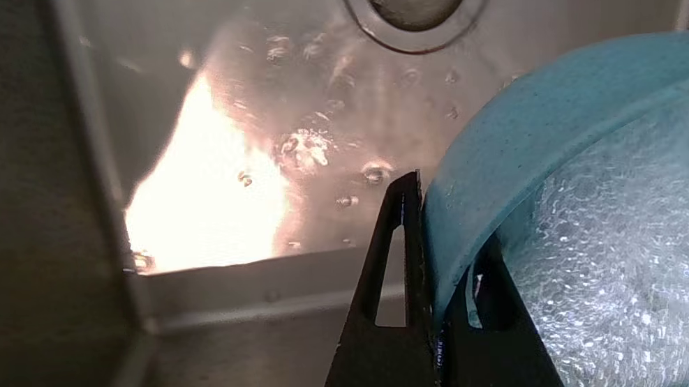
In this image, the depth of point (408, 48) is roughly 14.3 in.
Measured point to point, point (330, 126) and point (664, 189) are 10.7 in apart.
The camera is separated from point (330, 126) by 14.7 in.
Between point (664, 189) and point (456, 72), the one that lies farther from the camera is point (456, 72).
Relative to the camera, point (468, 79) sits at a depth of 15.0 in.
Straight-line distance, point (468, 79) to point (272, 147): 6.8 in.
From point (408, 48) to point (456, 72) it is 1.9 in.
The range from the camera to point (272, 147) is 14.5 in.
